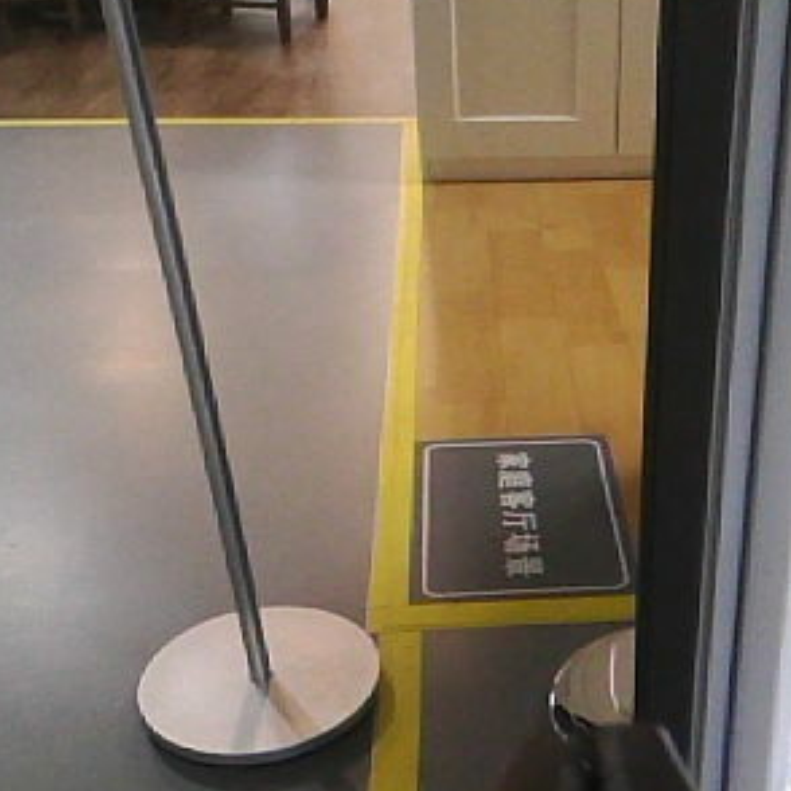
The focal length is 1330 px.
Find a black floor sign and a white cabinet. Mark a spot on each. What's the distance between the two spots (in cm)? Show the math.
Black floor sign: pixel (523, 520), depth ≈ 195.6 cm
White cabinet: pixel (534, 30), depth ≈ 324.8 cm
Difference across the image ≈ 115.5 cm
Depth difference = 324.8 − 195.6 = 129.2 cm
Total distance = √(difference across the image² + depth difference²) = √(115.5² + 129.2²) = 173.3 cm
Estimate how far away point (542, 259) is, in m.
2.868
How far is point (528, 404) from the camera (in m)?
2.276
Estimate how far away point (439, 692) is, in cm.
161.4
